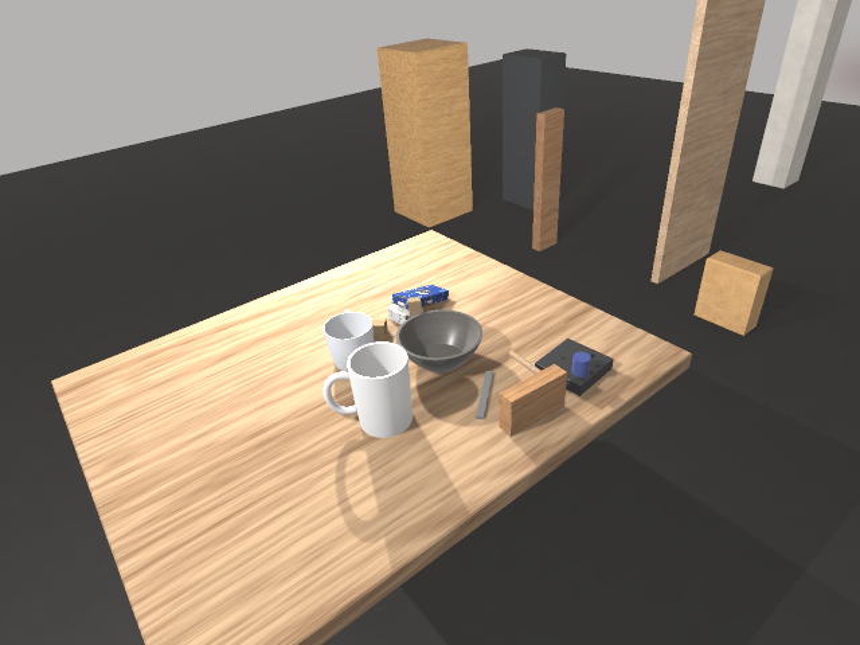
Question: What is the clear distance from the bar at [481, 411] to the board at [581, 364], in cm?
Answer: 5.9

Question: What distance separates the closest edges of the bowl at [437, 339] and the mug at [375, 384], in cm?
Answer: 4.3

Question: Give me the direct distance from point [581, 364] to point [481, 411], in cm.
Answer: 14.9

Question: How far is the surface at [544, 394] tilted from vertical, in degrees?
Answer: 1

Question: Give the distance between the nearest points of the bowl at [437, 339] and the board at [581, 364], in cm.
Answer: 8.2

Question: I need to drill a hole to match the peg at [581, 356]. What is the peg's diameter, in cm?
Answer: 2.4

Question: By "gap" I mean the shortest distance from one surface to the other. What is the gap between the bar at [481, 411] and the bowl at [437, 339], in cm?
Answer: 3.0

